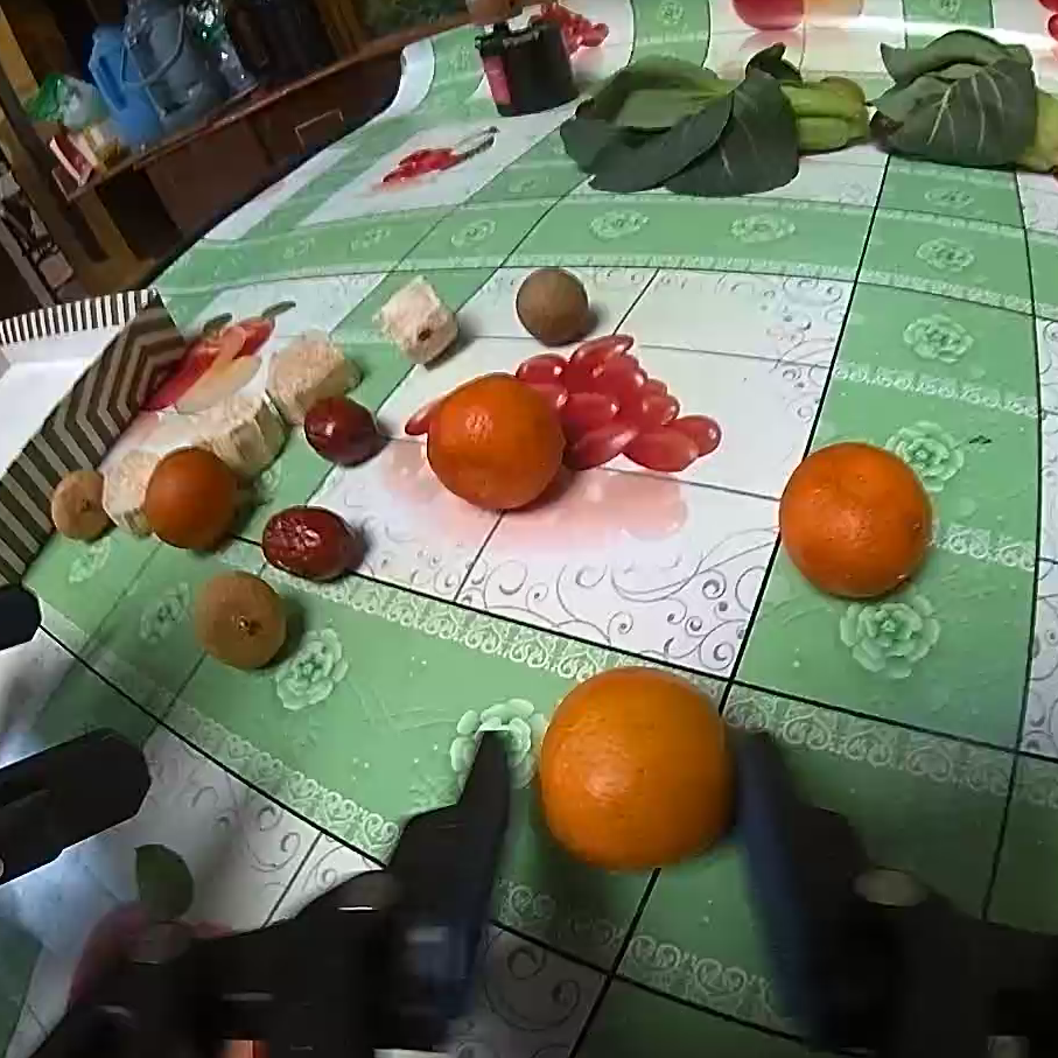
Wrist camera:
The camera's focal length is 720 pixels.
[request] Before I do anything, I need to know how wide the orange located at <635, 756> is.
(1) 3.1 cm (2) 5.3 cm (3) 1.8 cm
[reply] (1) 3.1 cm
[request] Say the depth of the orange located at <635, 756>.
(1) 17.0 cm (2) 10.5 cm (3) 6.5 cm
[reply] (2) 10.5 cm
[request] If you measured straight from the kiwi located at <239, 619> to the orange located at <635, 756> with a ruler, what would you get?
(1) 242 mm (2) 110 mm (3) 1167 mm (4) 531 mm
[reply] (2) 110 mm
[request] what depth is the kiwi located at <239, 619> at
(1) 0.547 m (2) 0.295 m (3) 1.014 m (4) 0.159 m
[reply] (4) 0.159 m
